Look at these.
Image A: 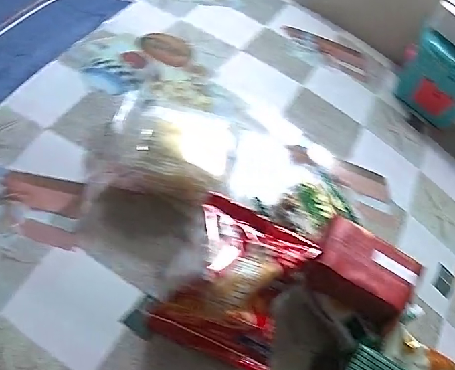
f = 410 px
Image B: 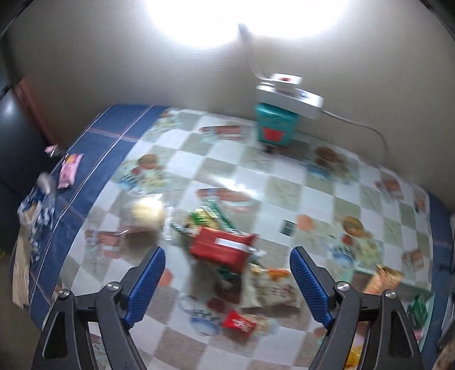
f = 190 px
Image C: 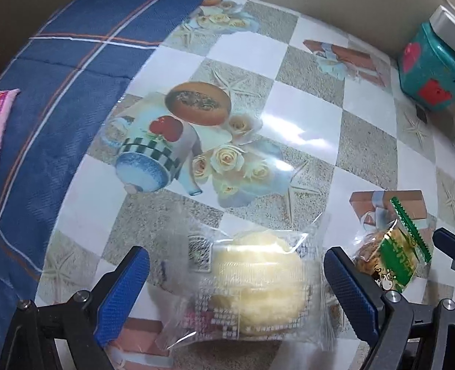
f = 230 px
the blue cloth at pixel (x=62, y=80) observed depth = 17 centimeters
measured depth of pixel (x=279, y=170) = 16 centimeters
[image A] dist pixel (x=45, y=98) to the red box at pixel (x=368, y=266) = 26 centimeters
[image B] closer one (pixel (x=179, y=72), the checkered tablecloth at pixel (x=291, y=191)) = The checkered tablecloth at pixel (x=291, y=191)
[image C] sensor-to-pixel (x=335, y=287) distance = 9 centimeters
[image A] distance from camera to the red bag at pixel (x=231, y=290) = 21 centimeters
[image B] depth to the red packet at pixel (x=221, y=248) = 22 centimeters
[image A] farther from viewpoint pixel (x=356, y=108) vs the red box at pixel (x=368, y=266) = Pixel (x=356, y=108)
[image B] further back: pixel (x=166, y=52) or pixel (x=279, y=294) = Pixel (x=166, y=52)
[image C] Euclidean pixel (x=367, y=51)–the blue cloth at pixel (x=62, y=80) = 35 centimeters
